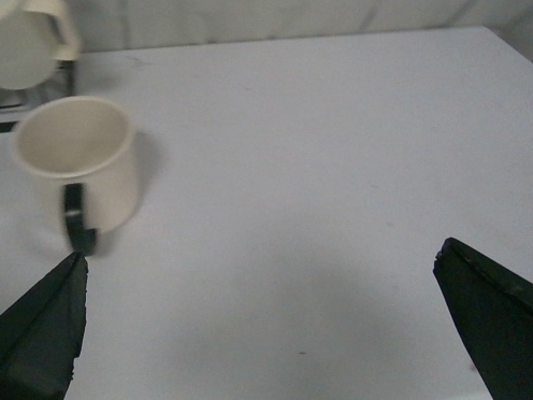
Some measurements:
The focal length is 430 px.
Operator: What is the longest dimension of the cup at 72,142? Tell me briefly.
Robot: The span of the cup at 72,142 along its longest direction is 4.6 inches.
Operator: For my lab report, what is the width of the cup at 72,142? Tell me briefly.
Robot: For the cup at 72,142, the width is 3.2 inches.
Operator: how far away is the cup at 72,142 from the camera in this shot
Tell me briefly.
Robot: Relative to the camera, the cup at 72,142 sits at a depth of 15.5 inches.
